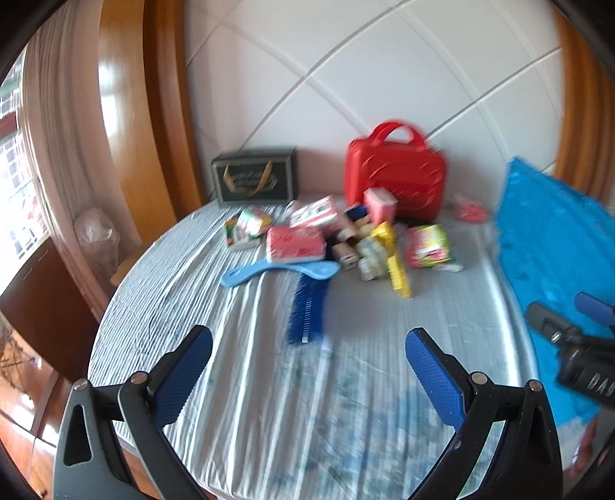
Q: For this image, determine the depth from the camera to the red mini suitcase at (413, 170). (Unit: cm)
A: 58.4 centimetres
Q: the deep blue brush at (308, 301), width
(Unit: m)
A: 0.059 metres
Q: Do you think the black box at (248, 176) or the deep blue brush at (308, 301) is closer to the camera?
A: The deep blue brush
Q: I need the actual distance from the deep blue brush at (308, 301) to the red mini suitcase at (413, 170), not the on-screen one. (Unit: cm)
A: 46.9 centimetres
